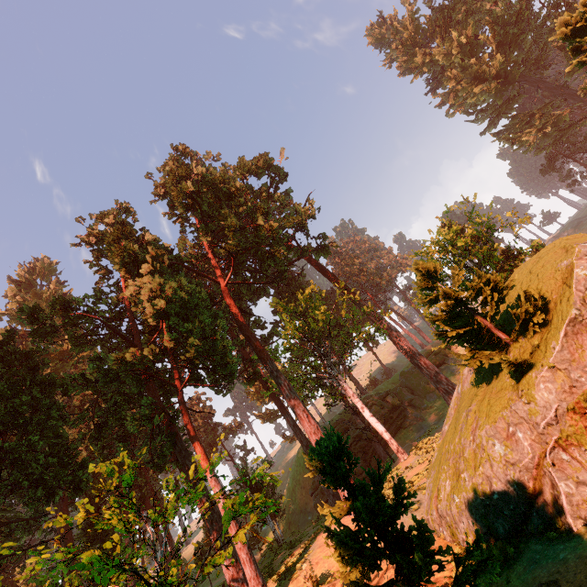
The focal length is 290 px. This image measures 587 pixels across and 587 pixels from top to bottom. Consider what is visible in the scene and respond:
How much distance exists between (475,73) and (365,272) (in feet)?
126

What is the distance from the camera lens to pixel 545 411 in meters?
6.36

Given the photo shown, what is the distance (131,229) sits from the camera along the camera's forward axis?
27.1 meters

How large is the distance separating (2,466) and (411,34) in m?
88.0

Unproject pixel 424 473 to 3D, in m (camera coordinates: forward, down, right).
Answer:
(14.88, 9.14, 6.63)

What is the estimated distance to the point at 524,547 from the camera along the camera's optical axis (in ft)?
19.3

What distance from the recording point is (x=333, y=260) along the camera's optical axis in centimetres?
6631

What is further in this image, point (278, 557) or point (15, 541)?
point (15, 541)

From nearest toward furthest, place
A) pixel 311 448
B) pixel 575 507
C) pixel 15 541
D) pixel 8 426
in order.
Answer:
pixel 311 448 < pixel 575 507 < pixel 8 426 < pixel 15 541

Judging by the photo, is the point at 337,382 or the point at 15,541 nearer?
the point at 337,382

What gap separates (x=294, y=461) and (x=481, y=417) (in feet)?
122

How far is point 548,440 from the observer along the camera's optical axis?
6223mm

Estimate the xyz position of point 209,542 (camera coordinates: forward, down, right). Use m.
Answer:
(34.50, 29.27, -9.86)

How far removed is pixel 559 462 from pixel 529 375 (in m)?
1.81

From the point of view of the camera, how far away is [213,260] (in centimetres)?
2975

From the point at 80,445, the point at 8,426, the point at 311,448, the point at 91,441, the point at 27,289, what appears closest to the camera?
the point at 311,448

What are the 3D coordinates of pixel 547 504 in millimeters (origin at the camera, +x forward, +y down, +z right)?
(5910, 4257, 5107)

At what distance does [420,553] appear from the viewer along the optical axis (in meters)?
3.54

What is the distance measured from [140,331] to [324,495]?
26341 mm

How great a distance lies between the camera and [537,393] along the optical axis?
6602mm

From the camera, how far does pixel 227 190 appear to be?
3098cm

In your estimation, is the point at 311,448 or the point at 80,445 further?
the point at 80,445

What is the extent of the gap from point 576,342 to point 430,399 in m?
36.3
